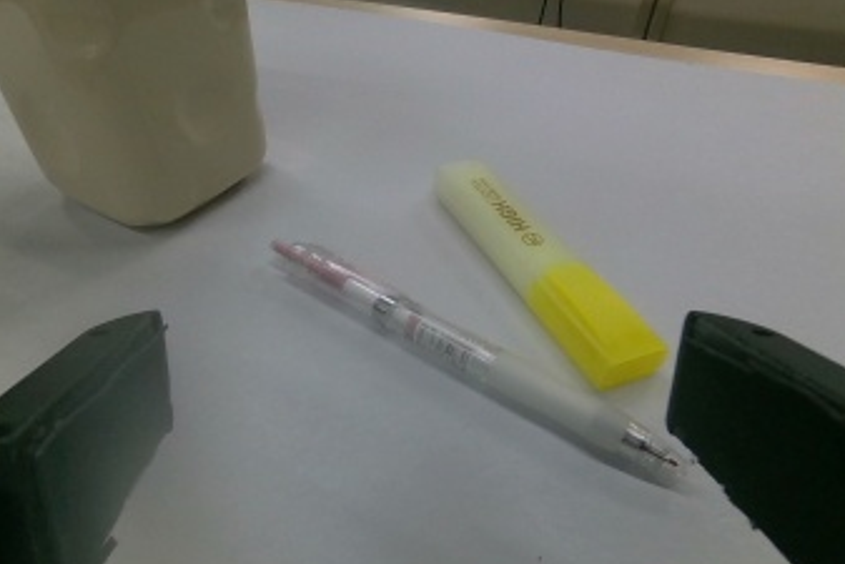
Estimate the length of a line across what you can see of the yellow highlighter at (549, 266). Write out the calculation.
True size ~ 2.2 cm
Edge pixels: (519, 293), (568, 251)
Size in the image = sqrt((568 - 519)**2 + (293 - 251)**2) = 65 px
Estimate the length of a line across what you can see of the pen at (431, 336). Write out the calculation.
True size ~ 14.5 cm
Edge pixels: (276, 252), (684, 473)
Size in the image = sqrt((684 - 276)**2 + (473 - 252)**2) = 464 px
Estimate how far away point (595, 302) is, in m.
0.166
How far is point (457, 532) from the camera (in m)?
0.131
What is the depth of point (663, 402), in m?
0.156
